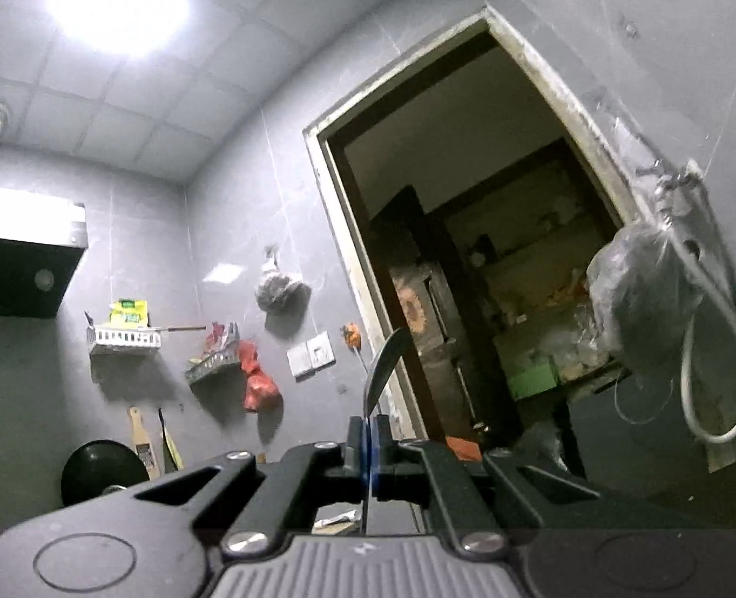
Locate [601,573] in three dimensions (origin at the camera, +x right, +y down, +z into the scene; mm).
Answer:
(31, 35, 36)

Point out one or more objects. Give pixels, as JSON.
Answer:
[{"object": "metal spoon", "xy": [385, 365]}]

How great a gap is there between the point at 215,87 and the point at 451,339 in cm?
148.3

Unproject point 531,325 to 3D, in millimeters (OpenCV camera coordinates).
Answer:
(887, 132, 2045)

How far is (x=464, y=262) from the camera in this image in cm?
233.3

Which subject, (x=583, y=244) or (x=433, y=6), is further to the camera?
(x=583, y=244)

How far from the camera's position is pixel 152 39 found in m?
1.034

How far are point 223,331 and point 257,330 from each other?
0.140 meters

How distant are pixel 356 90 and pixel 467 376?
4.084 feet

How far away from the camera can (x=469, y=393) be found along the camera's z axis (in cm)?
169.0

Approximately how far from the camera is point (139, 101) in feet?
4.103

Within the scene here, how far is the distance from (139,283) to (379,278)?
0.953m

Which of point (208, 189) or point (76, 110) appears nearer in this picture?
point (76, 110)

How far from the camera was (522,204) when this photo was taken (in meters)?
2.163

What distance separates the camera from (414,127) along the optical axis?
5.732 feet

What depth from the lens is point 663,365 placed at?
579mm

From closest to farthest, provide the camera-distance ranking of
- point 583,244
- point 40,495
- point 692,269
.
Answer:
point 692,269 → point 40,495 → point 583,244

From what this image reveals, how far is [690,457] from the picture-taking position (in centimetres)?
78.9
